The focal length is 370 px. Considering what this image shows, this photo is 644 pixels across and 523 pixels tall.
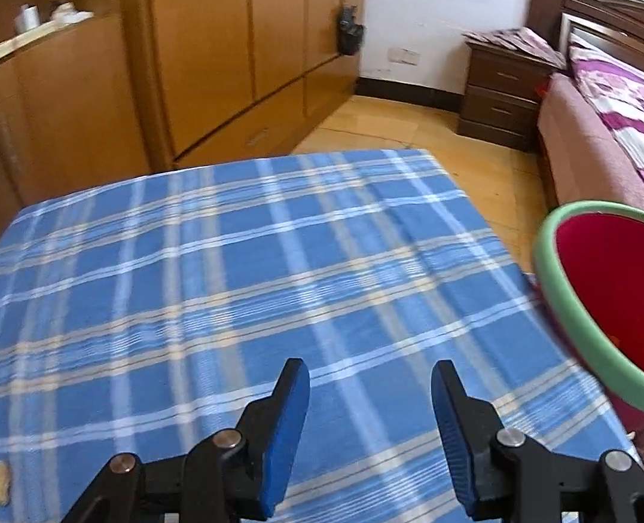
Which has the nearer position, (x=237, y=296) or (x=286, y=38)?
(x=237, y=296)

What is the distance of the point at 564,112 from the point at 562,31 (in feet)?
2.330

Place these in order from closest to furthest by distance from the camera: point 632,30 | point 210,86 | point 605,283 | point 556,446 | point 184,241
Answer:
point 556,446 < point 184,241 < point 605,283 < point 210,86 < point 632,30

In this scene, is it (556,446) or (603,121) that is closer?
(556,446)

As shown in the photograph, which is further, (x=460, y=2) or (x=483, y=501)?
(x=460, y=2)

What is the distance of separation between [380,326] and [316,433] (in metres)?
0.089

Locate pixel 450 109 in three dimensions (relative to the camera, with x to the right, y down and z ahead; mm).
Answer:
(751, -932, 1998)

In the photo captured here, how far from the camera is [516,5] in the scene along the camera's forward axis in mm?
1427

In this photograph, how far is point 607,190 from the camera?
2.300ft

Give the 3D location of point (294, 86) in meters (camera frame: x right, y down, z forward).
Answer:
(-0.127, -0.695, 1.350)

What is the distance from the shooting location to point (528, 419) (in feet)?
0.624

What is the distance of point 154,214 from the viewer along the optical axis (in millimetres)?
352

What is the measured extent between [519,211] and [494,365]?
1.286 meters

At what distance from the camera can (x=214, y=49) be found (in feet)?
2.798

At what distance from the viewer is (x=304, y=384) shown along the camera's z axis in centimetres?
11.2

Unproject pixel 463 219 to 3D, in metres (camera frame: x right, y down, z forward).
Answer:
(0.137, -0.043, 0.339)

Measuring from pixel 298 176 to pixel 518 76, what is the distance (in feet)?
5.310

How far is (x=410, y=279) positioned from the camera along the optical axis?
283 millimetres

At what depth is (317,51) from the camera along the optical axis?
4.690 feet

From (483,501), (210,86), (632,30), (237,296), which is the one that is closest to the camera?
(483,501)

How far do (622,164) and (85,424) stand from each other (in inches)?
44.35

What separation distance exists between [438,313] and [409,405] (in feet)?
0.257

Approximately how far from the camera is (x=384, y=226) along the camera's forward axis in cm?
32.9
